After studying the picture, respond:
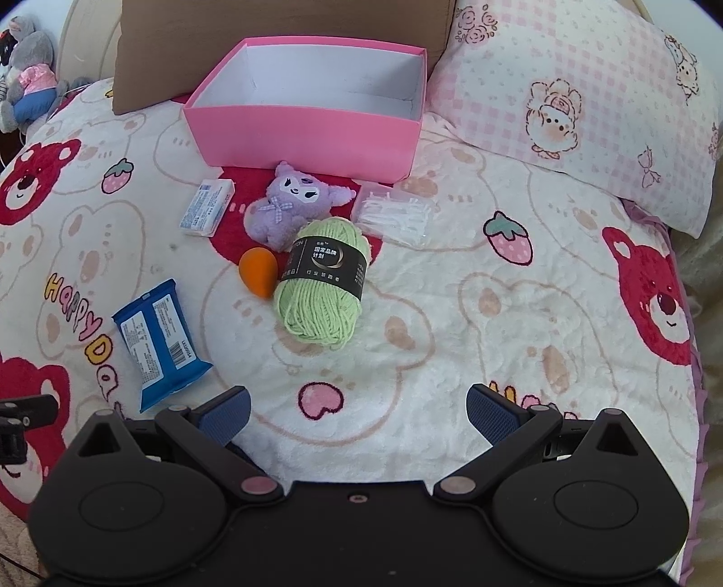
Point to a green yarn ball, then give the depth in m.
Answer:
[322,287], 0.266 m

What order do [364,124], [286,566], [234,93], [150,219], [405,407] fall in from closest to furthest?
[286,566], [405,407], [364,124], [150,219], [234,93]

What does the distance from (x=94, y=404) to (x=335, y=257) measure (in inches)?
11.31

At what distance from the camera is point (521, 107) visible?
0.389 metres

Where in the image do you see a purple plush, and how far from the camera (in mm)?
(288,203), 342 mm

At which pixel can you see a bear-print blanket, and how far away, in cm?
[496, 315], 33.4 cm

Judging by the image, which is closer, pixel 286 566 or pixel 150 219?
pixel 286 566

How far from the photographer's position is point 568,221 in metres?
0.403

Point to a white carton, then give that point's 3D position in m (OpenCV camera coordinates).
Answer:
(208, 206), at (-0.174, -0.125, 0.353)

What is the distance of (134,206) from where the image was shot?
36.8 cm

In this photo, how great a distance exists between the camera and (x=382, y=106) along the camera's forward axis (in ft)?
1.475

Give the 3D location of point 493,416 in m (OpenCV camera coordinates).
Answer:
(0.048, 0.037, 0.108)

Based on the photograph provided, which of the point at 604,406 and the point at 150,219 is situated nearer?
the point at 604,406

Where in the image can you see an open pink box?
(298, 141)

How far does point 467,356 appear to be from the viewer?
312 mm

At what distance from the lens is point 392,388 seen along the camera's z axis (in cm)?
29.1

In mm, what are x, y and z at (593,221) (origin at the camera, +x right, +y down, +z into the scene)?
(361, -141, 409)

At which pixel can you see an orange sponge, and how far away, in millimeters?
(259, 271), 310 millimeters

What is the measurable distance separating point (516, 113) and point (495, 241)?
0.222 metres

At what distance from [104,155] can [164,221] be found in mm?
254

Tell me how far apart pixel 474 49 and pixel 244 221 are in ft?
1.392

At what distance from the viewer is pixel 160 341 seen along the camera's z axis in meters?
0.279

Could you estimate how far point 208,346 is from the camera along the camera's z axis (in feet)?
0.982
